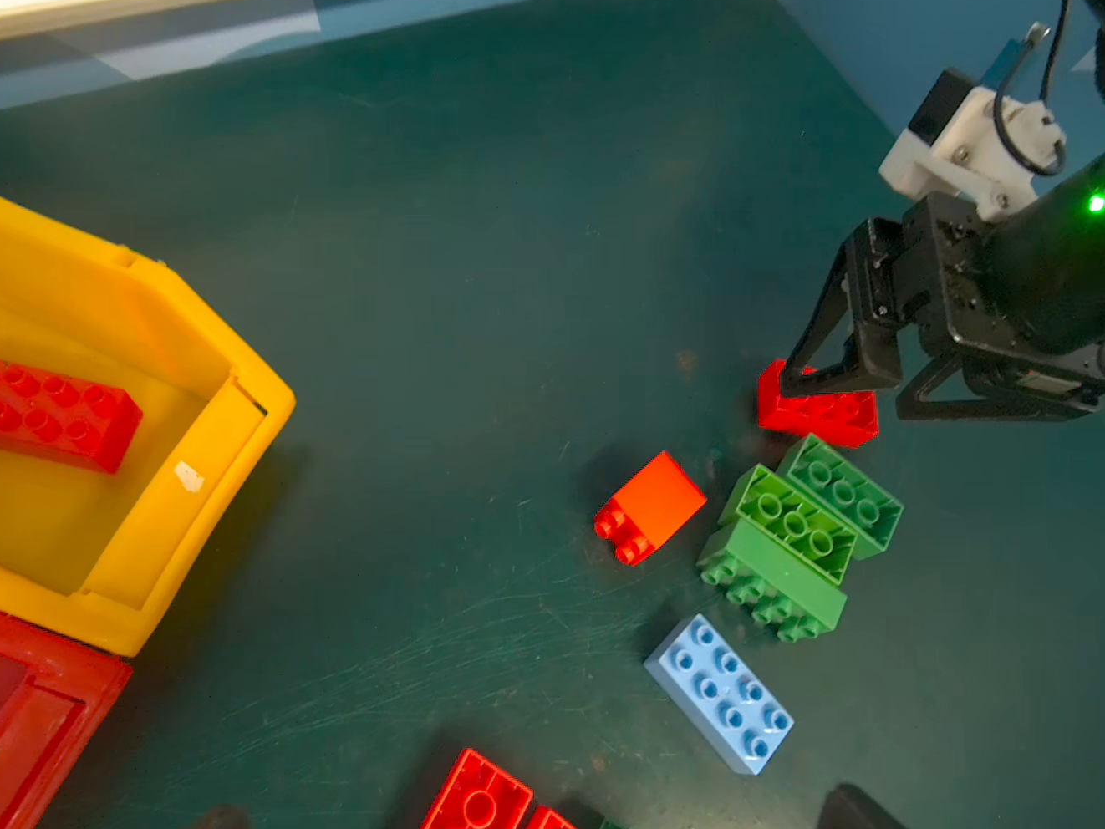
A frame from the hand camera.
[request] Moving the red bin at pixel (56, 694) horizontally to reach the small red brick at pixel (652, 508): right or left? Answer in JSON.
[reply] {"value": "right"}
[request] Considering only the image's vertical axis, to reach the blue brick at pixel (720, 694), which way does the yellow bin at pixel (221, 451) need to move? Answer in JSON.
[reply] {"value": "down"}
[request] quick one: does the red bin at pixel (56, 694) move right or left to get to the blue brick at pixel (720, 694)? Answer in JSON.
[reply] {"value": "right"}
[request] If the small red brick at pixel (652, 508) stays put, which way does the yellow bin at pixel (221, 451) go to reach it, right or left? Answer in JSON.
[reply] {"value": "right"}
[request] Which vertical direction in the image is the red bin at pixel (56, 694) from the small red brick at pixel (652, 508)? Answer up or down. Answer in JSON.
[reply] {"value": "down"}
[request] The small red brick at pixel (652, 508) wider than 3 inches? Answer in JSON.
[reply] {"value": false}
